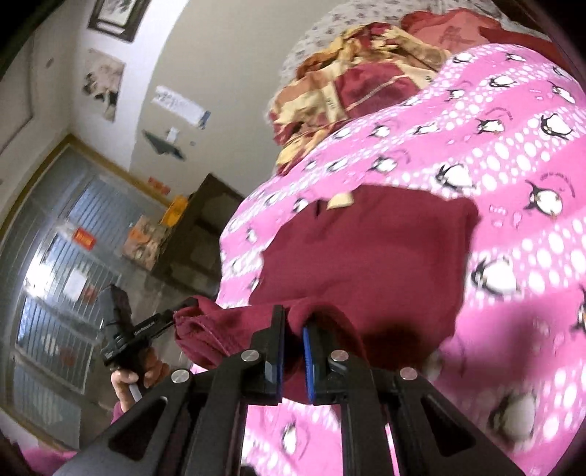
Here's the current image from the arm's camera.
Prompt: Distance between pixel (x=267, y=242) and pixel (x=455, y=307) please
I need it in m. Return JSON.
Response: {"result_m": 0.436}

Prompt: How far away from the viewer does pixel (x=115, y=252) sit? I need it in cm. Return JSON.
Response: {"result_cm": 191.1}

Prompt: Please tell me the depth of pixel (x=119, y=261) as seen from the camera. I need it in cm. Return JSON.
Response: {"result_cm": 192.2}

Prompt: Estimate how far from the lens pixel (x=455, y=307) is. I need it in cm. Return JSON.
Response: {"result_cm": 16.0}

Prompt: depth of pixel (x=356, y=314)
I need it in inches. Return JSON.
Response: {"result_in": 9.9}

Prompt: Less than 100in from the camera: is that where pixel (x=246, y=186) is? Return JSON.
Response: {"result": true}

